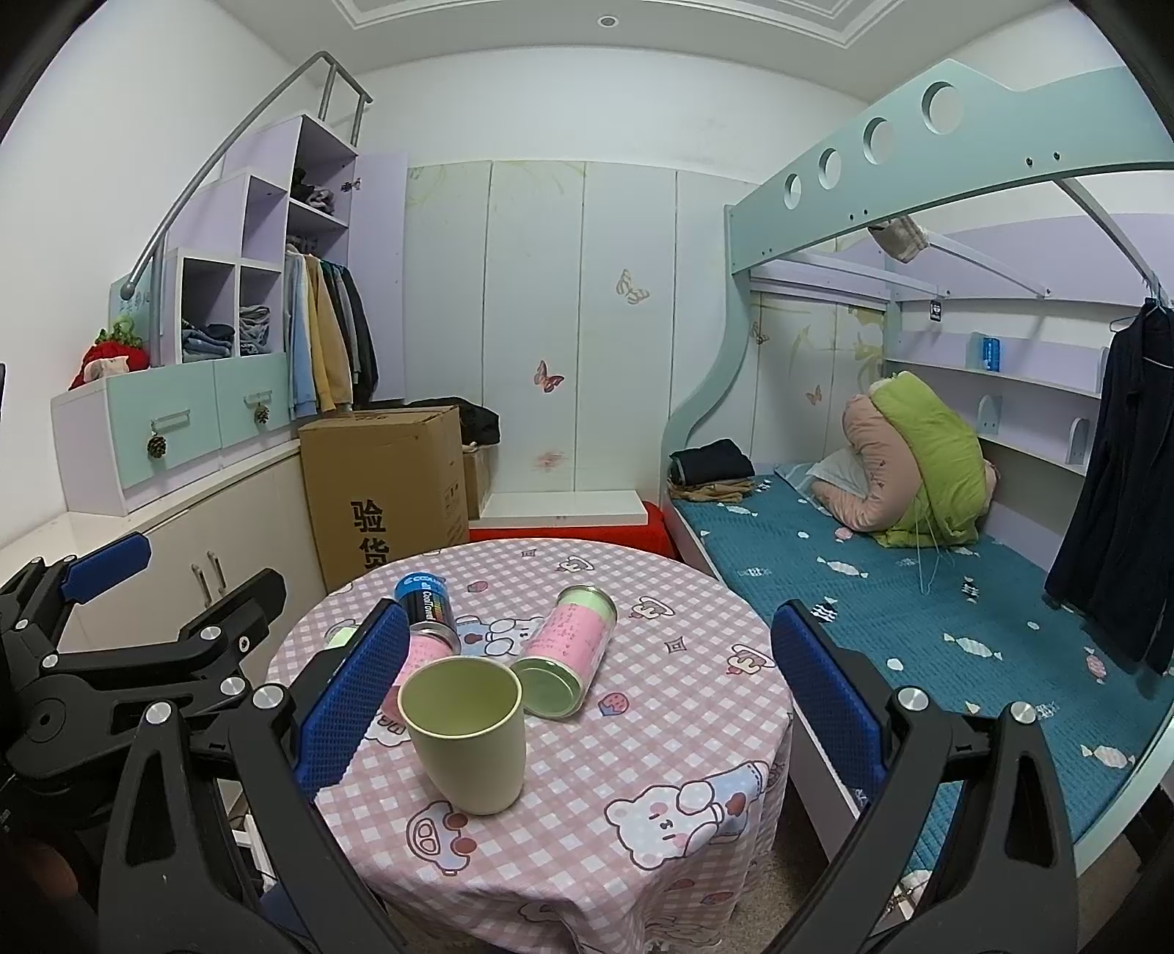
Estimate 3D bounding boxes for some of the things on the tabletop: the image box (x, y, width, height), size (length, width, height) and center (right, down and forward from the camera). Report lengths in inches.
light green cup: [398, 656, 128, 159]; [3.1, 2.9, 4.0]; [-3.1, 7.1, 10.1] in

